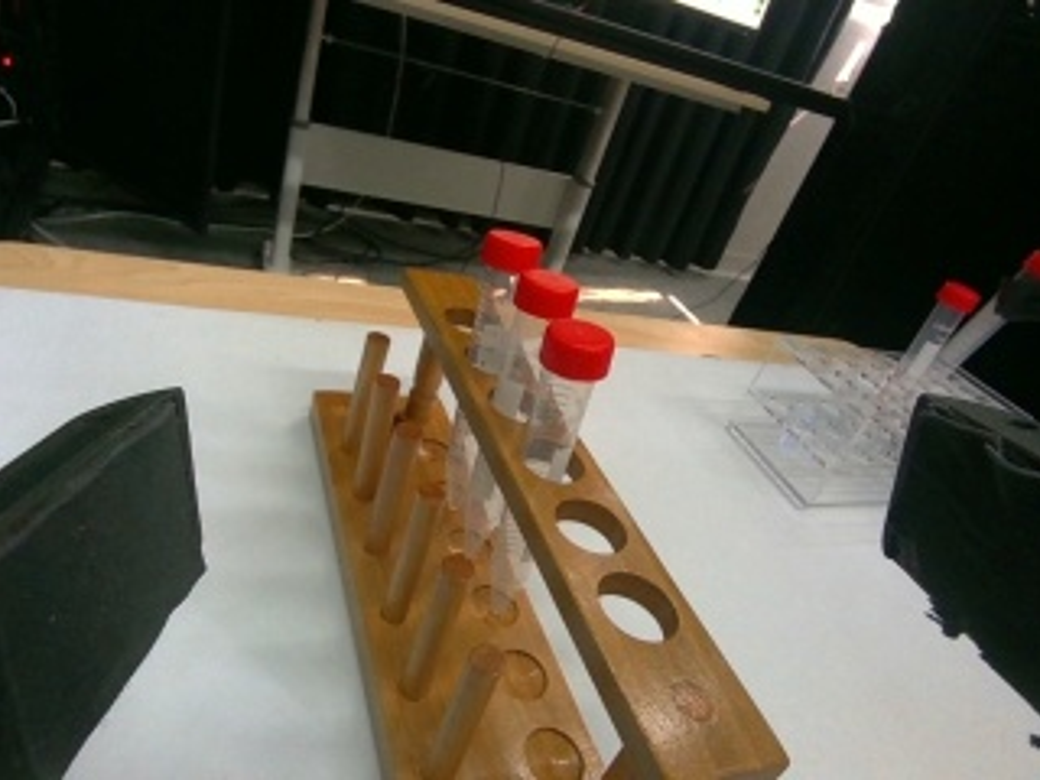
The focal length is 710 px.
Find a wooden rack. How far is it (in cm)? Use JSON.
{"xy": [472, 703], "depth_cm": 18.0}
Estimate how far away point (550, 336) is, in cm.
20.6
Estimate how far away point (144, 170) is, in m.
1.657
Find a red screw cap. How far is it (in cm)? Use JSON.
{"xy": [953, 297], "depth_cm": 43.7}
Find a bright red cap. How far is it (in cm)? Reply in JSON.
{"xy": [547, 290], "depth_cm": 23.1}
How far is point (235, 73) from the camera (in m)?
1.988
